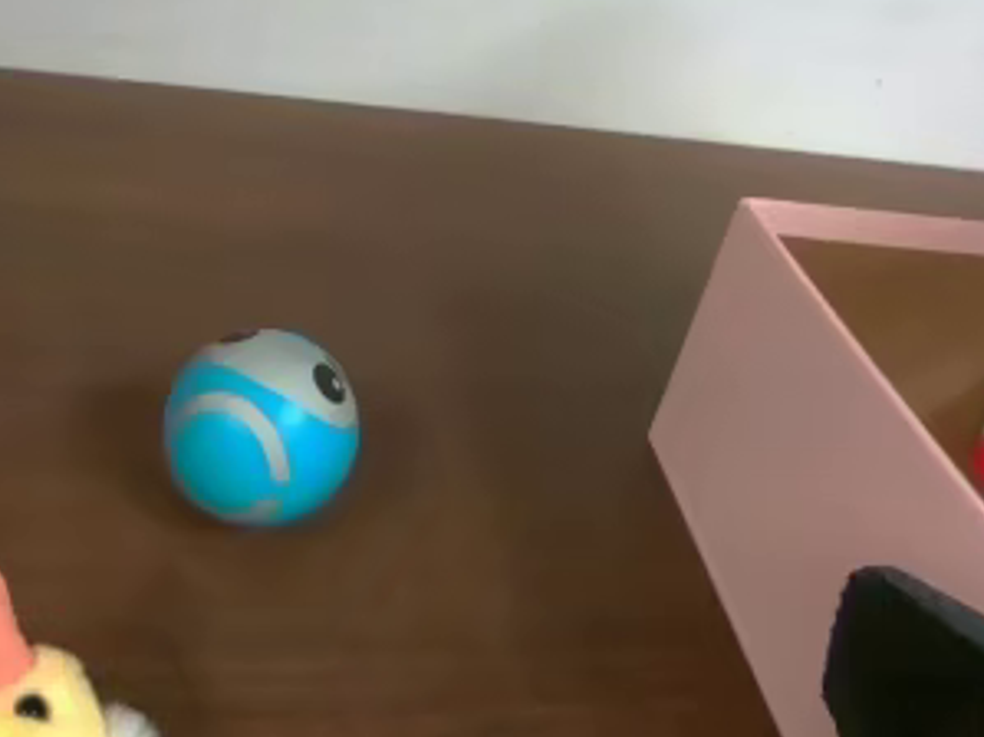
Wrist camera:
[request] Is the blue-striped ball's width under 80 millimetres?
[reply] Yes.
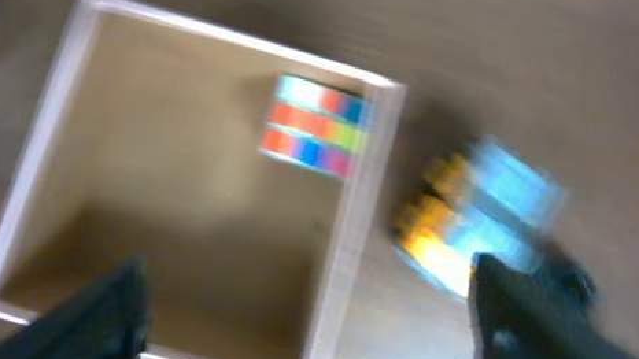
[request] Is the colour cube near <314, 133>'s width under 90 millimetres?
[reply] Yes.
